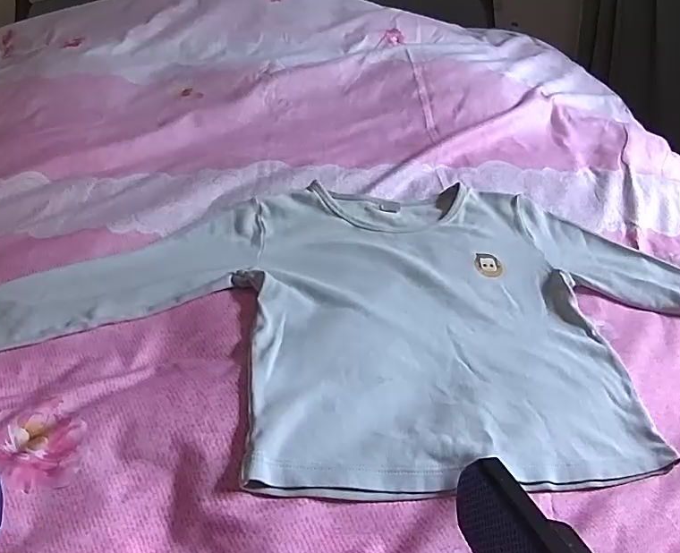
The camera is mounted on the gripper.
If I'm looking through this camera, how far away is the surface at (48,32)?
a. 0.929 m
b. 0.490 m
a. 0.929 m
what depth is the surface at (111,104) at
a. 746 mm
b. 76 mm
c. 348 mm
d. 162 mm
a. 746 mm
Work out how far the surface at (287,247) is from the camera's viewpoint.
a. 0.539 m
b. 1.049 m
a. 0.539 m
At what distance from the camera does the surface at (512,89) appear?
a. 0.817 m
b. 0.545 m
a. 0.817 m
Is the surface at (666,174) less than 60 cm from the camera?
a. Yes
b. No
b. No
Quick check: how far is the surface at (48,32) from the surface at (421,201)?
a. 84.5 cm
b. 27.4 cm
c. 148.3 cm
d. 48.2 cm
a. 84.5 cm
